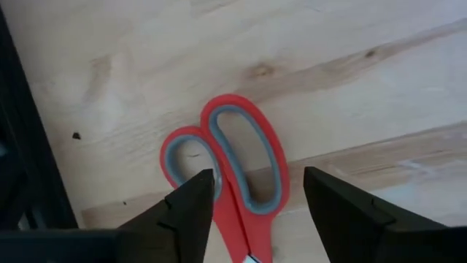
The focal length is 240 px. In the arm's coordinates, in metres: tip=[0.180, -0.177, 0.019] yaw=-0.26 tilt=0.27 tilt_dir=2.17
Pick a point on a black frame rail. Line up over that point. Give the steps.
Black frame rail: at (29, 146)
Where the gripper would land: (264, 154)
Error right in the picture ≈ -0.157 m
Error up in the picture ≈ 0.003 m
Picture right, in the arm's axes = (cos(yaw), sin(yaw)) = (cos(-0.26), sin(-0.26)) = (0.966, -0.257)
Picture up, in the arm's axes = (-sin(yaw), cos(yaw)) = (0.257, 0.966)
Move = error right × picture right + error up × picture up = -0.157 × (0.966, -0.257) + 0.003 × (0.257, 0.966) = (-0.151, 0.043) m
Goal = tip + move = (0.180, -0.177) + (-0.151, 0.043) = (0.029, -0.134) m
Distance to move = √((-0.151)² + 0.043²) = 0.157 m
Lined up already (within 0.02 m)? 0.157 ≥ 0.02, so no
